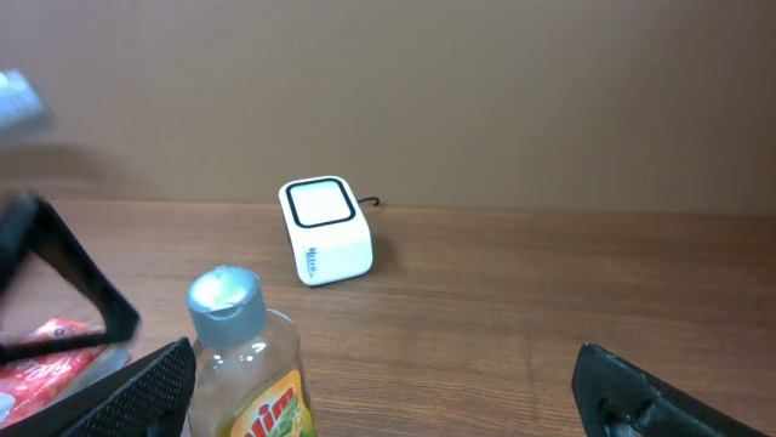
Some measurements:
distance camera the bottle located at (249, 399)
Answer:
~18.0 centimetres
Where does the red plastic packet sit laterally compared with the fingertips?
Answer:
17.5 centimetres to the left
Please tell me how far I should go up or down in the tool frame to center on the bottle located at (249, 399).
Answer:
8.0 centimetres down
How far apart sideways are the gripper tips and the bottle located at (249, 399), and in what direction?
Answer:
6.2 centimetres to the left
